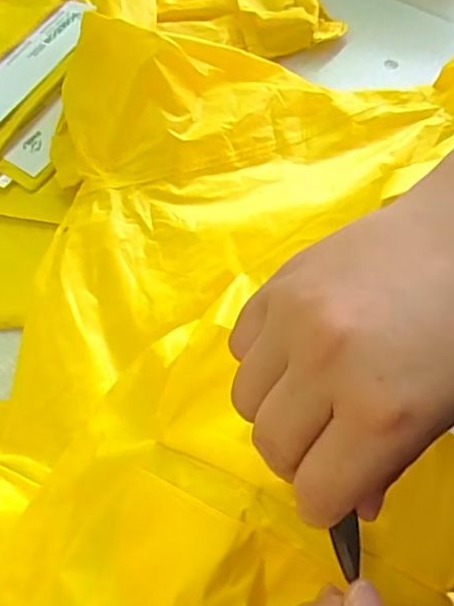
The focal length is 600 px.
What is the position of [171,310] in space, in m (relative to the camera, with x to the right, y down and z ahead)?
(-0.040, 0.005, 0.425)

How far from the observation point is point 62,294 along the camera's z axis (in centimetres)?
41.8

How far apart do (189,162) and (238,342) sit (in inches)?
10.93

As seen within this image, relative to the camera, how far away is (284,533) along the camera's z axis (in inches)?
9.77

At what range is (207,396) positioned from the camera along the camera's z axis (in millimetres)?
276

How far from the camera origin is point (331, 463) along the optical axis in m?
0.194

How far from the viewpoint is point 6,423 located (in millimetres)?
403

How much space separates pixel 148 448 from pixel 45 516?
0.272ft

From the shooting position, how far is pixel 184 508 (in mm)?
264

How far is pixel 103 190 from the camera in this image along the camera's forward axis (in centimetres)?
45.3

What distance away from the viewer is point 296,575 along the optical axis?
0.266 meters

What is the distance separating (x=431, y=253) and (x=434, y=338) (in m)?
0.030

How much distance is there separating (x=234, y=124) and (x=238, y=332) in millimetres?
307

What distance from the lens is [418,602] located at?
27.1 centimetres

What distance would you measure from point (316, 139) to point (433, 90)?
0.149 m

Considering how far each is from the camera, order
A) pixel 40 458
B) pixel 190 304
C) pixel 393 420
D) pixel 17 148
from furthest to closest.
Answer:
pixel 17 148
pixel 190 304
pixel 40 458
pixel 393 420

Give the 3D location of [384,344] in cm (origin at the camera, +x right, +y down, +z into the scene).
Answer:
(4.6, 1.2, 18.1)

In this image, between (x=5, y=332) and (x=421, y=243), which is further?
(x=5, y=332)

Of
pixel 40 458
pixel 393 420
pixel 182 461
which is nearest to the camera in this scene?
pixel 393 420

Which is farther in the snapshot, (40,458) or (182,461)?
(40,458)

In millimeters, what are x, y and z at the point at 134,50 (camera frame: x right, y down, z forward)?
(-73, -199, 451)

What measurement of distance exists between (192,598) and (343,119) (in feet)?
1.326
